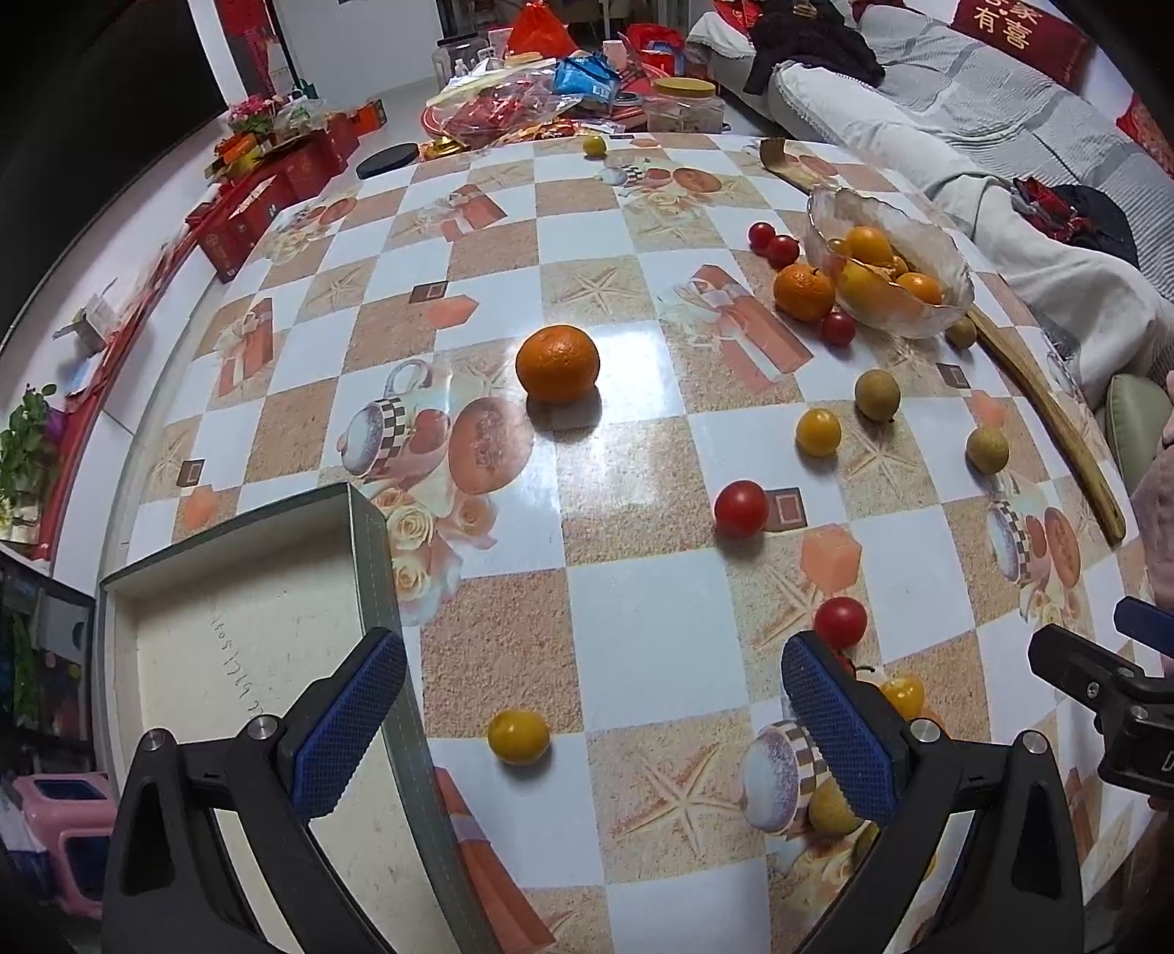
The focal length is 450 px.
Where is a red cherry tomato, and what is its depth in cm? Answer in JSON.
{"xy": [739, 508], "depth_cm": 17.0}
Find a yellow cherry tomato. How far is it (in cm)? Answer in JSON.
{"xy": [519, 737], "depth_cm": 14.0}
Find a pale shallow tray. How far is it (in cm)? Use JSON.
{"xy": [213, 630], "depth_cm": 16.8}
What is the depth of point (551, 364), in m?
0.19
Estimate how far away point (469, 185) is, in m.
0.33
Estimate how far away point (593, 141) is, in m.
0.33
